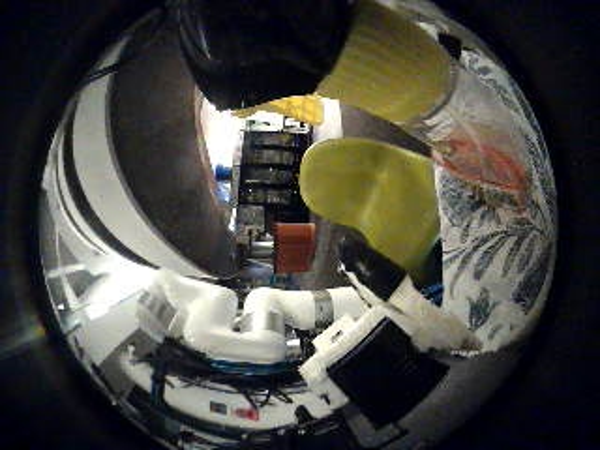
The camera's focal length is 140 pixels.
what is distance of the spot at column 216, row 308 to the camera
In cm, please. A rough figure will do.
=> roughly 23cm
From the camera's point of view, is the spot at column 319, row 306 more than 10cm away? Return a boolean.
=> true
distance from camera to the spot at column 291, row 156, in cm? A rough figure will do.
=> roughly 333cm
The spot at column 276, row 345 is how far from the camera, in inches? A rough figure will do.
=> roughly 8in
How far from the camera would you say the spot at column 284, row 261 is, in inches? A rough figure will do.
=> roughly 108in
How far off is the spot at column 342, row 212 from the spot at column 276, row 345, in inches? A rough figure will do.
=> roughly 27in
